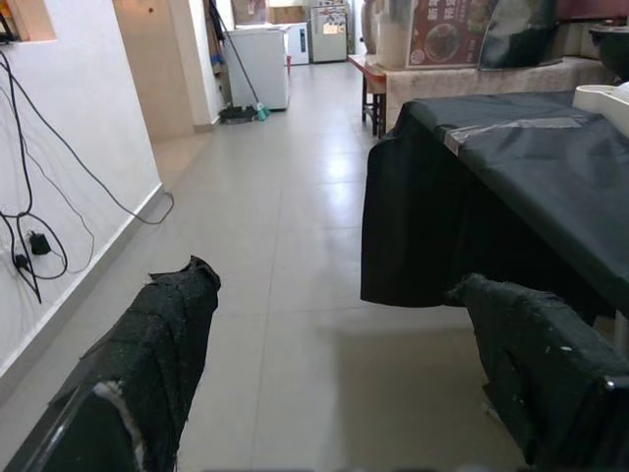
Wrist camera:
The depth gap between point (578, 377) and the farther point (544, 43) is 97.4 cm.
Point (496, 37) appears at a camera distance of 100.6 cm.
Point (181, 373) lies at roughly 7.8 cm from the camera.
